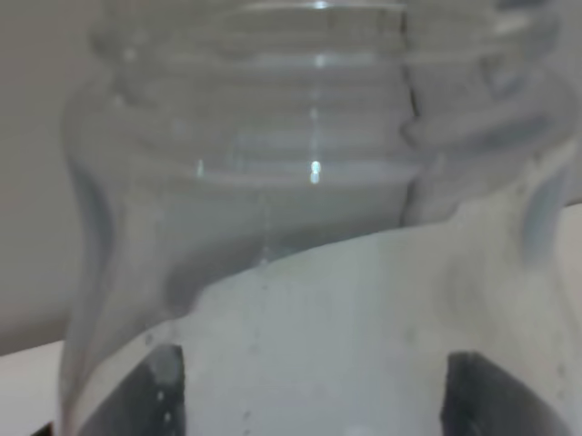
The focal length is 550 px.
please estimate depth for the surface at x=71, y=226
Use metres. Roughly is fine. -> Approximately 0.23 m.
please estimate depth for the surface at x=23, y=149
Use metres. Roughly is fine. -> Approximately 0.21 m.
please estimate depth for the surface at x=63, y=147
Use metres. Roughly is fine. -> Approximately 0.22 m.
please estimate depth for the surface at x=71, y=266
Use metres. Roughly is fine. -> Approximately 0.24 m.
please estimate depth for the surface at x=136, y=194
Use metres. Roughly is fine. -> Approximately 0.23 m.
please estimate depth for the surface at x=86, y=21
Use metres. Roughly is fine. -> Approximately 0.19 m.
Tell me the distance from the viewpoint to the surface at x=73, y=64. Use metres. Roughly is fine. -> 0.20 m, roughly.
